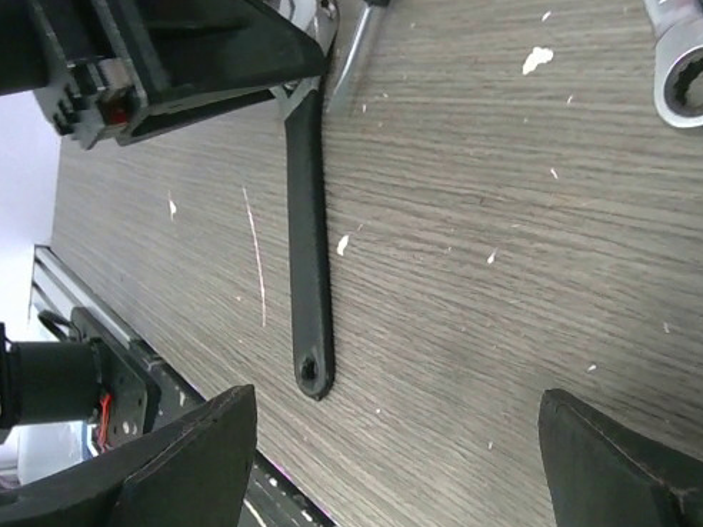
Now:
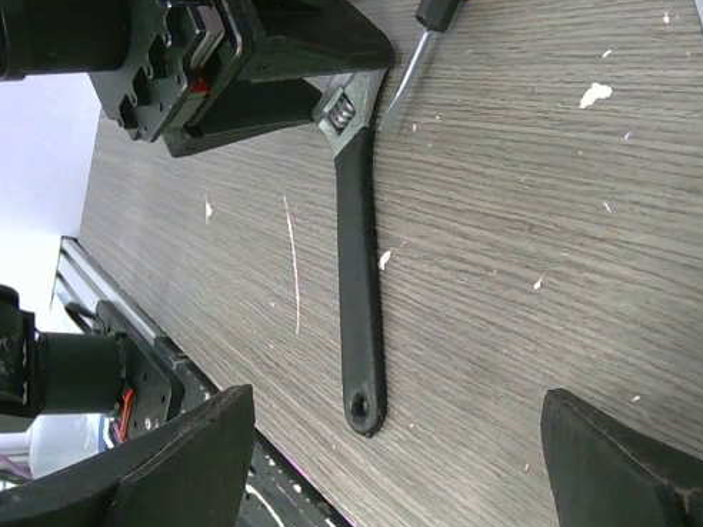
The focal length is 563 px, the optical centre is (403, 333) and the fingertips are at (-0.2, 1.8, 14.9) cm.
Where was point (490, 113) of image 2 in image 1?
[437, 87]
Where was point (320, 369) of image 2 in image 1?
[288, 360]
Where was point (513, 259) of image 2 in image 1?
[466, 234]
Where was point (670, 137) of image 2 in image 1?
[612, 97]
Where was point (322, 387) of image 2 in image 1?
[290, 379]
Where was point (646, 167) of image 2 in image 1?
[590, 130]
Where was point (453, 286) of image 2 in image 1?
[410, 266]
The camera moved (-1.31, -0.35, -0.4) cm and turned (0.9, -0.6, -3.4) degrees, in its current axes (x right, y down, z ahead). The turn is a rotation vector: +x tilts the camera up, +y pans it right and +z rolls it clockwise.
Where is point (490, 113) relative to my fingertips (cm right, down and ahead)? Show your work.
In image 1: (437, 87)
Lens distortion: small
Corrected for the turn = (437, 87) rotated by (-0.9, 0.6, 3.4) degrees = (457, 100)
Disparity in x = 457 - 490 = -33 px
Pixels from centre = 457 - 403 = 54 px
Depth = (focal length · move right - pixels from centre · move ahead) / disparity = (563 · (-1.31) - 54 · (-0.4)) / (-33) = (-737.53 - (-21.6)) / (-33) = -715.93 / (-33) = 21.7 cm
Right of the camera = (x - centre x) · depth / focal length = (490 - 403) · 21.7 / 563 = 3.4 cm
Down from the camera = (y - centre y) · depth / focal length = (113 - 333) · 21.7 / 563 = -8.5 cm
From the fingertips = (right, down, depth) - fingertips = (3.4, -8.5, 21.7) - (-0.2, 1.8, 14.9) = (3.6, -10.3, 6.8) cm
Between the fingers? no
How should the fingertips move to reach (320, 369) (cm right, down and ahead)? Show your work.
In image 1: (288, 360)
Lens distortion: small
Corrected for the turn = (288, 360) rotated by (-0.9, 0.6, 3.4) degrees = (292, 362)
Disparity in x = 292 - 320 = -28 px
Pixels from centre = 292 - 403 = -111 px
Depth = (focal length · move right - pixels from centre · move ahead) / disparity = (563 · (-1.31) - (-111) · (-0.4)) / (-28) = (-737.53 - 44.4) / (-28) = -781.93 / (-28) = 27.9 cm
Right of the camera = (x - centre x) · depth / focal length = (320 - 403) · 27.9 / 563 = -4.1 cm
Down from the camera = (y - centre y) · depth / focal length = (369 - 333) · 27.9 / 563 = 1.8 cm
From the fingertips = (right, down, depth) - fingertips = (-4.1, 1.8, 27.9) - (-0.2, 1.8, 14.9) = (-3.9, 0.0, 13.0) cm
Between the fingers? no
